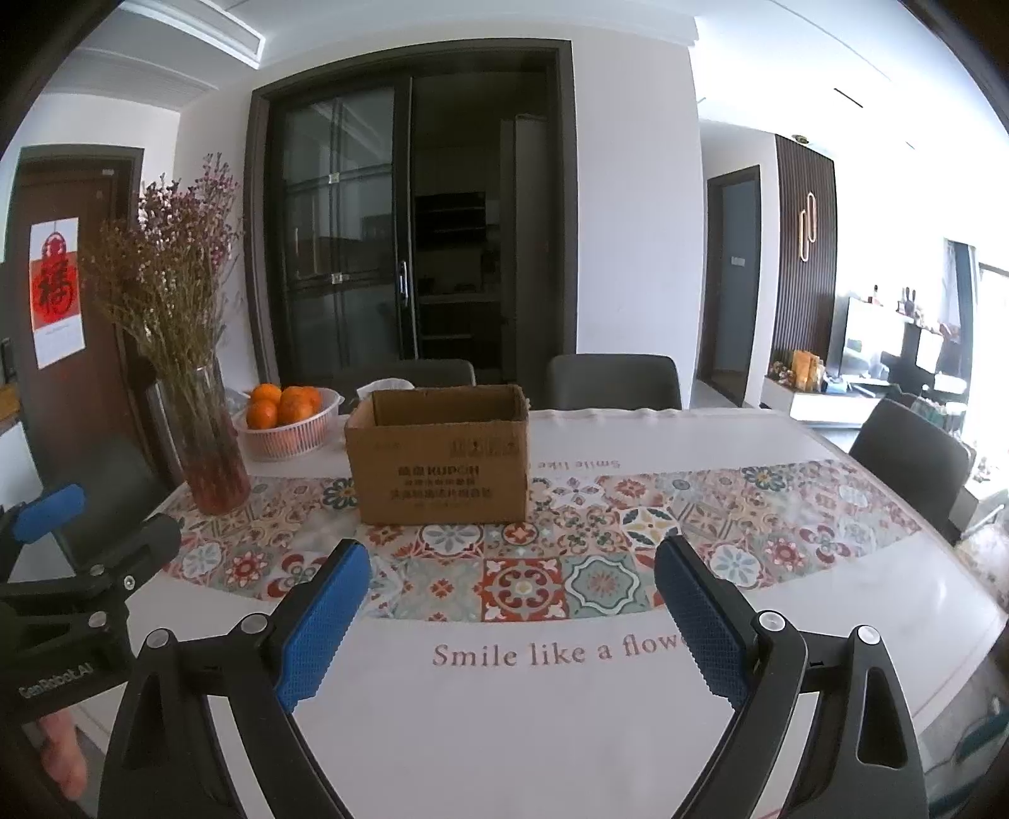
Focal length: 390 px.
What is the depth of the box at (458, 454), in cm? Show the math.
Actual span ~ 22.7 cm
Opposite edges: (348, 457), (526, 453)
Span in the image = sqrt((526 - 348)**2 + (457 - 453)**2) = 178 px
Depth = focal length * actual span / span in the image = 390 * 22.7 / 178 = 49.7 cm
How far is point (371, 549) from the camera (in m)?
0.473
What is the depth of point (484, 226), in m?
3.164
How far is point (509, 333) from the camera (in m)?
1.905
